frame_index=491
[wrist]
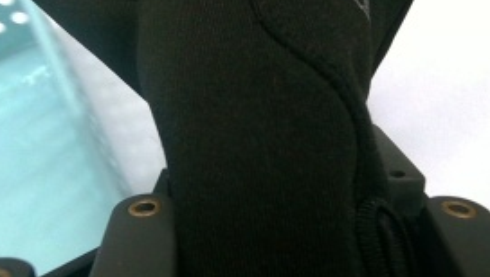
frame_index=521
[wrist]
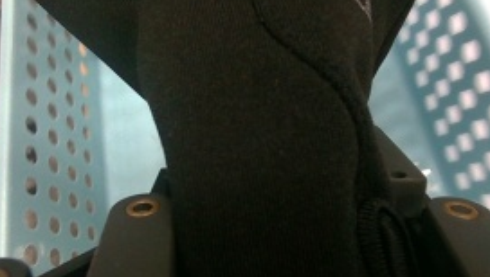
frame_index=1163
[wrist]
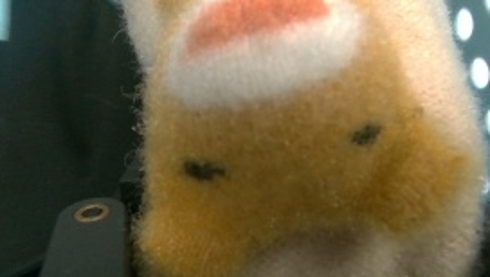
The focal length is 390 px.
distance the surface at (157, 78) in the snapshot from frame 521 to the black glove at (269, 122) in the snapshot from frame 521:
24 mm.
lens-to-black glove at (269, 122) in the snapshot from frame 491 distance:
70 mm.
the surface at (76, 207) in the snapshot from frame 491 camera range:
218 mm.
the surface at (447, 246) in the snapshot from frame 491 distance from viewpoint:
65 mm.
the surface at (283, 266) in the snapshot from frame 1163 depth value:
62 mm.
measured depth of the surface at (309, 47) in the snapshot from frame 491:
72 mm.
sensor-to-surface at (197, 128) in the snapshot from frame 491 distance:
72 mm.
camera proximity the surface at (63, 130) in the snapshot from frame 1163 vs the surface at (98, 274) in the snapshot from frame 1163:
The surface at (98, 274) in the snapshot from frame 1163.
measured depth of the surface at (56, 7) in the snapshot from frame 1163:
132 mm.
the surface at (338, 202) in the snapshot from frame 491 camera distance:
68 mm.
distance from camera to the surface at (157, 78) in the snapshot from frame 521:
76 mm.
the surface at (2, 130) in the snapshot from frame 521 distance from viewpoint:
170 mm.
